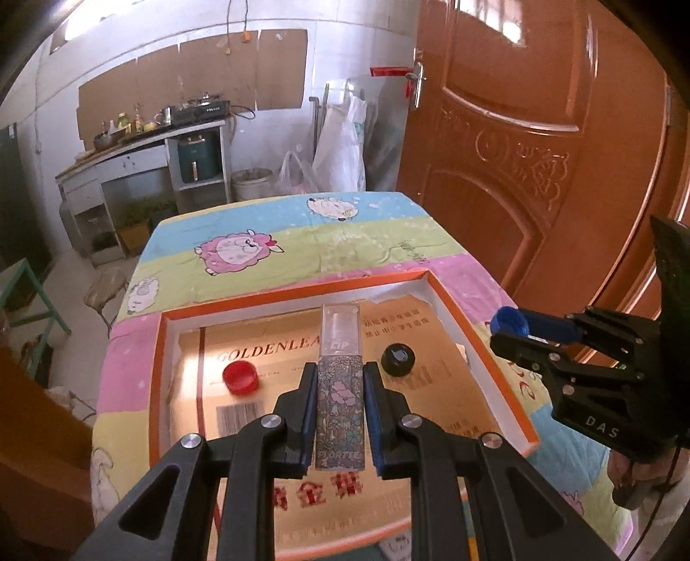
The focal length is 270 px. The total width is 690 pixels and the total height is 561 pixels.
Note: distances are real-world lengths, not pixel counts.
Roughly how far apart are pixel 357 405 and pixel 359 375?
0.013m

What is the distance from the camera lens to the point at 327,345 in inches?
4.67

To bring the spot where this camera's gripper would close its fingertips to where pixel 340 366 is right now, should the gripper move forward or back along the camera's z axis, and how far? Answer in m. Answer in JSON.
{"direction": "back", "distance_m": 0.018}

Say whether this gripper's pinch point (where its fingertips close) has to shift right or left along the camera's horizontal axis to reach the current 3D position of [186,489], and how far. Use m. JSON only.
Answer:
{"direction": "left", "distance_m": 0.039}

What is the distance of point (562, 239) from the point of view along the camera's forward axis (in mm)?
407

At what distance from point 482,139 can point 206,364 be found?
76.9 cm

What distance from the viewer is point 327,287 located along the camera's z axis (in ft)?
0.889

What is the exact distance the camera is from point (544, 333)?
151 mm

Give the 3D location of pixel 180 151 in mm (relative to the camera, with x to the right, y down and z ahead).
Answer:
(-945, -876, 1144)

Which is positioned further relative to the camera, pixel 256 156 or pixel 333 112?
pixel 256 156

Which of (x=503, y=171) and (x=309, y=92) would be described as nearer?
(x=503, y=171)

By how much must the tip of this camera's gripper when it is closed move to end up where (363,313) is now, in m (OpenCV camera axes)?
(0.022, -0.023, 0.154)

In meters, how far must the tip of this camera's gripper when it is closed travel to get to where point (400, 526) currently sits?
0.129

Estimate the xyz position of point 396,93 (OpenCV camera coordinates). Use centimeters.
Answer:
(34.2, -132.5, 127.6)

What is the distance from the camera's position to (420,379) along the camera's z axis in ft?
0.748

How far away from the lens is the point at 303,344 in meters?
0.248

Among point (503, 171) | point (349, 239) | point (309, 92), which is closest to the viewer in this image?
point (349, 239)

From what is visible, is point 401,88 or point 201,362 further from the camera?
point 401,88

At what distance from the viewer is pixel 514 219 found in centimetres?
52.6

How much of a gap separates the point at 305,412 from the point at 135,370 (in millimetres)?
234

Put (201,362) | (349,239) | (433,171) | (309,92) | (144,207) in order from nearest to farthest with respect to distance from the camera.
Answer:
(201,362)
(349,239)
(433,171)
(144,207)
(309,92)

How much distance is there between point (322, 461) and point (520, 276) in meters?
0.656

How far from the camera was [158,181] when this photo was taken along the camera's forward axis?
51.66 inches

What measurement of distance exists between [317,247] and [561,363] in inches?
12.94

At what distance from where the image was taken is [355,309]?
0.434ft

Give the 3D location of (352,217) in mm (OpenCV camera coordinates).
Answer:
(17, -148, 450)

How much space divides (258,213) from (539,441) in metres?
0.508
